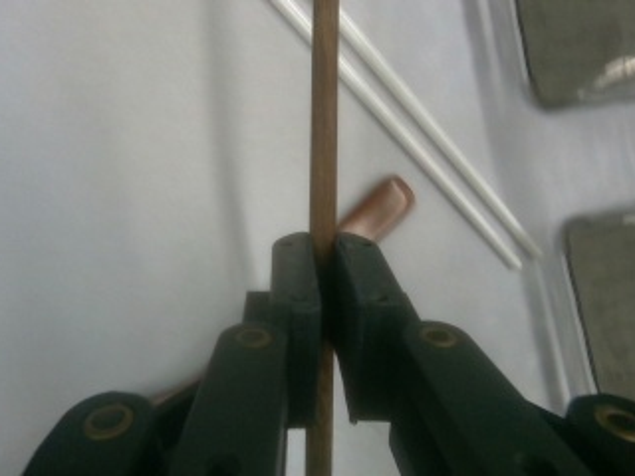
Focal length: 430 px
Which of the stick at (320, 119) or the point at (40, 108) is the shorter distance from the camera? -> The stick at (320, 119).
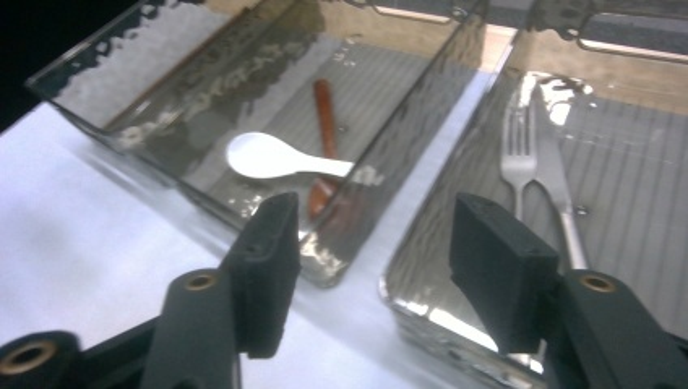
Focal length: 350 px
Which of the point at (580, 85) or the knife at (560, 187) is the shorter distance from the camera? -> The knife at (560, 187).
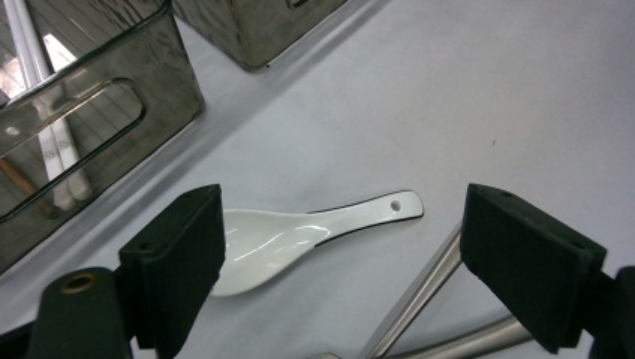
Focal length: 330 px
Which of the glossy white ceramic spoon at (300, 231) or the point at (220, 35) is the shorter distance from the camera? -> The glossy white ceramic spoon at (300, 231).
